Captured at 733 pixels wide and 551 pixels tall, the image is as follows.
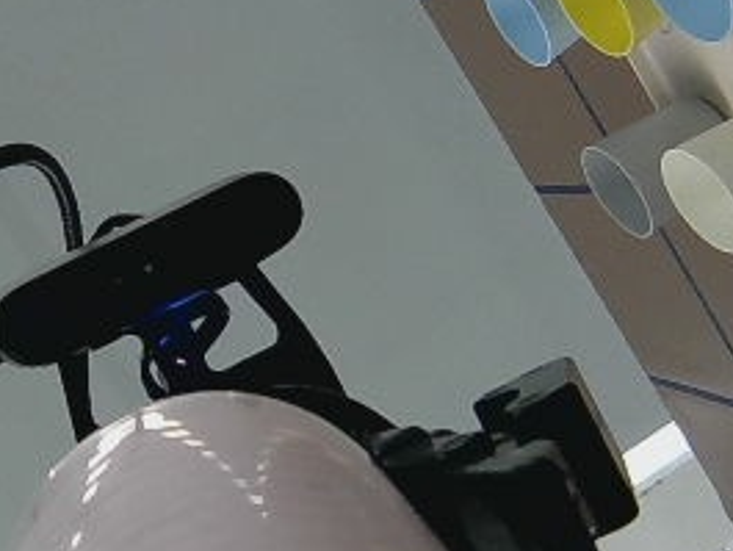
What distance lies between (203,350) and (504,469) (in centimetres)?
13.1

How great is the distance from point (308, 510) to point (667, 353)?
4.019 ft

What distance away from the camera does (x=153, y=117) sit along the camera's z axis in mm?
2406

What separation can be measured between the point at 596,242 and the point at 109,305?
1.04 meters

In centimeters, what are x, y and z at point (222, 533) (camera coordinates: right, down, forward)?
(-1.5, 2.7, 13.5)

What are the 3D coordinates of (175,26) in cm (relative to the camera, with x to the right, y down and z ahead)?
(-35.6, -46.7, 240.2)

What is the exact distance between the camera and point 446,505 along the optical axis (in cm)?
24.8

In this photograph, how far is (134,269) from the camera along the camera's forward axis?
32.0 centimetres

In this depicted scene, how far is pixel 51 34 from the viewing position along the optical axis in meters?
2.34

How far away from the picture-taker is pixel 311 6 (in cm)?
246.6

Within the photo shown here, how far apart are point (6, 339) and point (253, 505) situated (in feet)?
0.60

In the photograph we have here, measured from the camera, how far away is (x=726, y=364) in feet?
4.00

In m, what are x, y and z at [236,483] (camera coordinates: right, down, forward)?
(-0.015, 0.024, 0.150)

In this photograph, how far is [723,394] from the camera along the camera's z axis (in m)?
1.27

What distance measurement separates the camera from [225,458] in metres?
0.16

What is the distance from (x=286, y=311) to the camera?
0.34 m
